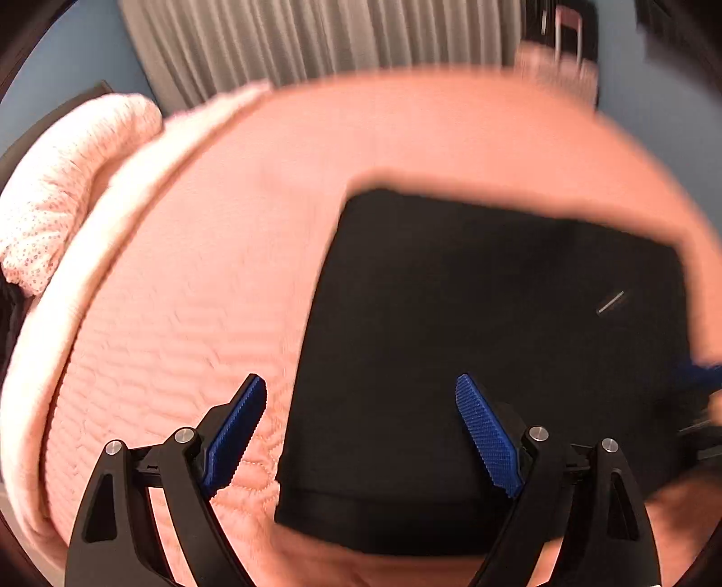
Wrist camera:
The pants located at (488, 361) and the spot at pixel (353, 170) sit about 0.246 m from each other.
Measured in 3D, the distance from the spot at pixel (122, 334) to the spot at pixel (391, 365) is 0.270 m.
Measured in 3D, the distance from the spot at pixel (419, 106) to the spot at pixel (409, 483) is 0.566 m.
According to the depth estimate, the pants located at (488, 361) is 0.144 m from the camera.
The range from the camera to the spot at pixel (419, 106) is 0.430 m.
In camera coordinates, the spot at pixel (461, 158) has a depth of 0.283 m.
